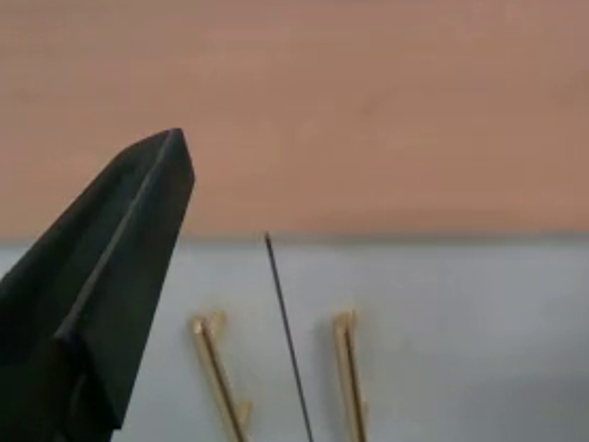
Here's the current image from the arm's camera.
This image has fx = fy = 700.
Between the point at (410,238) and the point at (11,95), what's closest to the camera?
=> That would be the point at (410,238).
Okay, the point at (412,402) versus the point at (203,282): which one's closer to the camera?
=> It looks like the point at (203,282) is nearer.
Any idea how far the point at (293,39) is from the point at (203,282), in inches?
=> I get 7.5 inches.
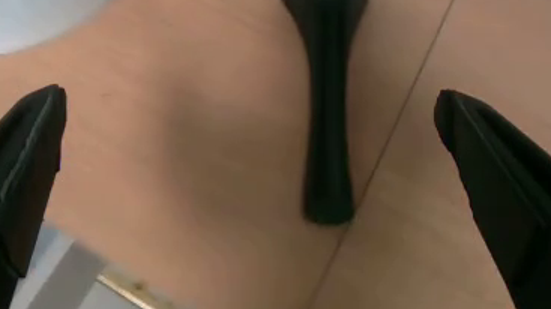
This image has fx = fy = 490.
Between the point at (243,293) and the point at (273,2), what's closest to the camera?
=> That would be the point at (243,293).
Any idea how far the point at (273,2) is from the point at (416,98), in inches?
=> I get 4.1 inches.
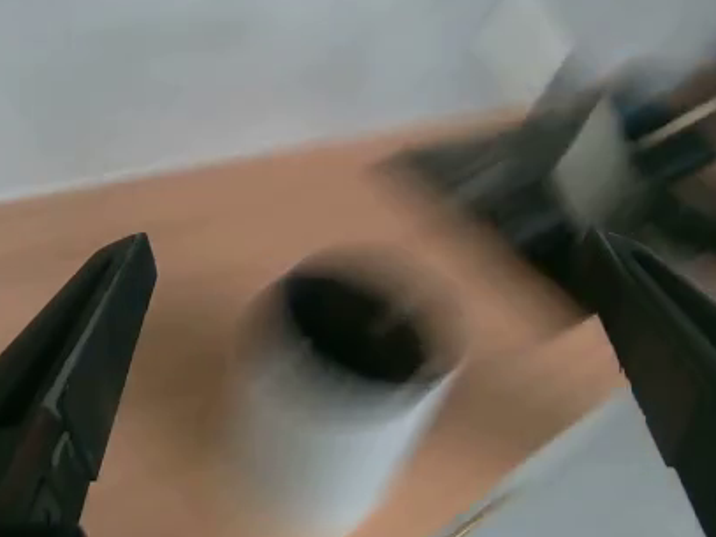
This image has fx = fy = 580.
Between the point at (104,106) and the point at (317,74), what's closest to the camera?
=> That would be the point at (104,106).
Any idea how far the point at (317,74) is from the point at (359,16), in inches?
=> I get 4.4 inches.
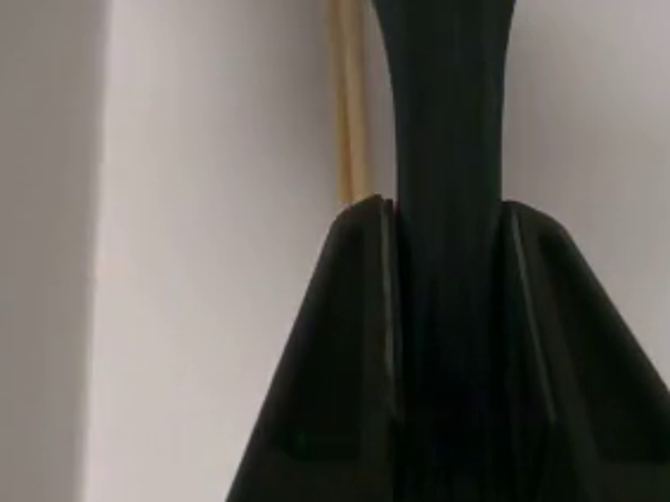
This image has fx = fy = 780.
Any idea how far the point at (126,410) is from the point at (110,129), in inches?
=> I get 4.5 inches.
